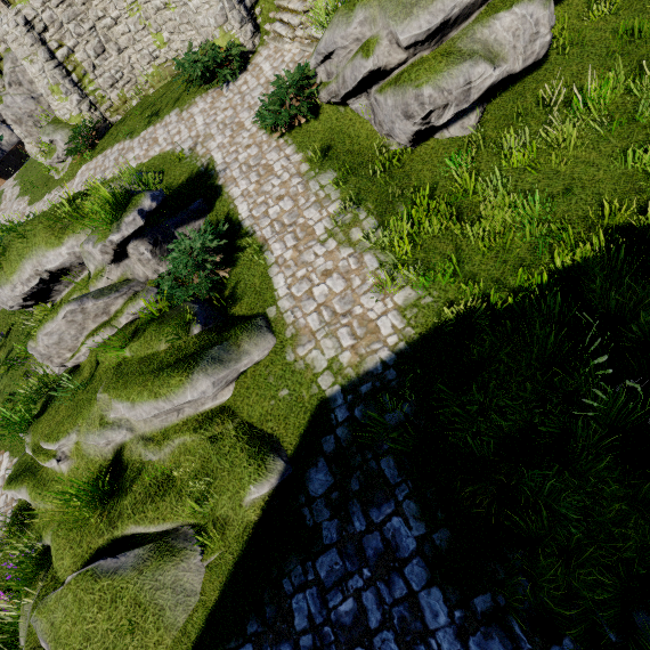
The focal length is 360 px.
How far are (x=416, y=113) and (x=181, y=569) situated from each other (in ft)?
27.3

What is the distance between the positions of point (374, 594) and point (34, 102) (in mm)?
22488

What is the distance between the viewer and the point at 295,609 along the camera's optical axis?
456 centimetres

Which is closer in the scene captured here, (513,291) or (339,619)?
(339,619)

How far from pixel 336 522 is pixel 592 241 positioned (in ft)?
17.4

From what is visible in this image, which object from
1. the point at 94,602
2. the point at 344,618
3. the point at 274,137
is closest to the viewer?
the point at 344,618

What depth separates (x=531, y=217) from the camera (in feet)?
17.8

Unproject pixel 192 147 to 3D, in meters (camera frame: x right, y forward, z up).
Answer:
(-4.12, 11.40, 5.56)

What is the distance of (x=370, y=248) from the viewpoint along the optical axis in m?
6.71

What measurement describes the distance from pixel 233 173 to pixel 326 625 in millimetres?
9608

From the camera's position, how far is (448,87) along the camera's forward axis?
6.16m

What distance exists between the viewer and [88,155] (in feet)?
50.5

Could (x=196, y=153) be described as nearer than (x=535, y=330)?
No

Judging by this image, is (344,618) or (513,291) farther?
(513,291)

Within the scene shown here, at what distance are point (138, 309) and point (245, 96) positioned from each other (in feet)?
25.7

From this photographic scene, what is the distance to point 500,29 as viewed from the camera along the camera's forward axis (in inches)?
240

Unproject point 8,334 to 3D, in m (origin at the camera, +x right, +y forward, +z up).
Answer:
(-13.20, 15.84, -0.36)

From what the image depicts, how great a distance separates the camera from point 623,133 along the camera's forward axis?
574cm

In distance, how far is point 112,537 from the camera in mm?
5886

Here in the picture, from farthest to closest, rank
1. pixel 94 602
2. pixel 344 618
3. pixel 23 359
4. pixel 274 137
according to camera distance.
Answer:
1. pixel 23 359
2. pixel 274 137
3. pixel 94 602
4. pixel 344 618

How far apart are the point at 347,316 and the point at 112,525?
4.97m

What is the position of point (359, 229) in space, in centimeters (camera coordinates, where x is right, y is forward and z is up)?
(69, 700, 186)

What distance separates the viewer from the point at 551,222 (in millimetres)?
5535
